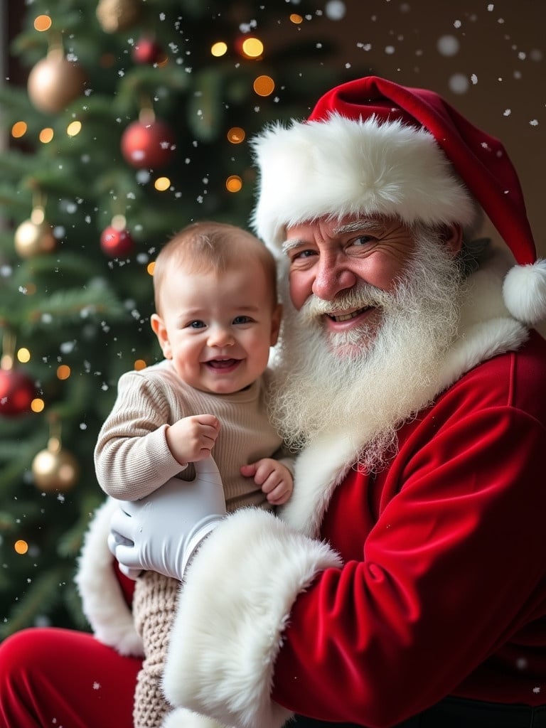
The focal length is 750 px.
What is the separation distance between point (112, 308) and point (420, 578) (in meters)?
1.66

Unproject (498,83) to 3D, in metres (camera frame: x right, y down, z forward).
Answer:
(0.83, -1.03, 2.79)

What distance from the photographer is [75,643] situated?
76.3 inches

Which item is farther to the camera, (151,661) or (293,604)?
(151,661)

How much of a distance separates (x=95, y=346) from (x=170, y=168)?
716mm

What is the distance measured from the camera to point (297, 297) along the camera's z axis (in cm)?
186

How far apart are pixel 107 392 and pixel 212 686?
1627mm

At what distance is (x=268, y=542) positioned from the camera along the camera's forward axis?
144cm

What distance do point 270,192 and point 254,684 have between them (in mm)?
1143

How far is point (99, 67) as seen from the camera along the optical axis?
9.30 ft

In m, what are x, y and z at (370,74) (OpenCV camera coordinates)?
(0.35, -1.03, 2.69)

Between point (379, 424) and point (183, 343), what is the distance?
0.48 m

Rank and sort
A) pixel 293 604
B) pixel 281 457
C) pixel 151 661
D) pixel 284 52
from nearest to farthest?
pixel 293 604 → pixel 151 661 → pixel 281 457 → pixel 284 52

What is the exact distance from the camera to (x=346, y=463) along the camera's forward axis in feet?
5.41

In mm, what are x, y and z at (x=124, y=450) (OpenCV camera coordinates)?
(-308, 179, 1567)

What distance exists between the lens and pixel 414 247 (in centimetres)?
178

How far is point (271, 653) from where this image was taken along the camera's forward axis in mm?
1317

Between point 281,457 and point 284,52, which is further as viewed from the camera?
point 284,52

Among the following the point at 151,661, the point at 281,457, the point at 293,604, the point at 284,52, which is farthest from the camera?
the point at 284,52

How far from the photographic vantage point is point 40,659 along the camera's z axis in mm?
1881

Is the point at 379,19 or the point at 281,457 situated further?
the point at 379,19

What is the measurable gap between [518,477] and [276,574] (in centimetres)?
47

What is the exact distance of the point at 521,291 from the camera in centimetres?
160
